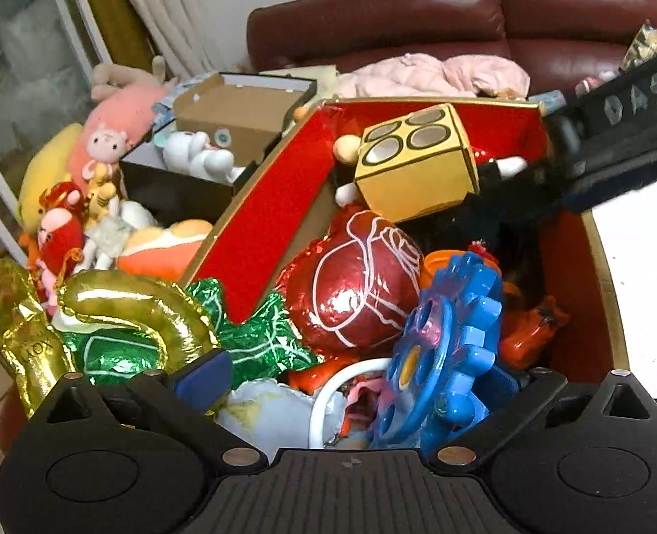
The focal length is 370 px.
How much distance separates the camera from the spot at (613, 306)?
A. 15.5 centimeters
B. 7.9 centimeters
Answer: A
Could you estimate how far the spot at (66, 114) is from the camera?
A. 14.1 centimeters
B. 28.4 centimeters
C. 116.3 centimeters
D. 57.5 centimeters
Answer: C
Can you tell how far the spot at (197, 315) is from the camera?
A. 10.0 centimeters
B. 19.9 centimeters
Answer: B
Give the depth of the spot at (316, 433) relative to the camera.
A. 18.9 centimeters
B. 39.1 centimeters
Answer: A
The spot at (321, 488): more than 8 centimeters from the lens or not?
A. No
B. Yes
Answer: A
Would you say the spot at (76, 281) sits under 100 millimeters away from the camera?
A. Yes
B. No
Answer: B
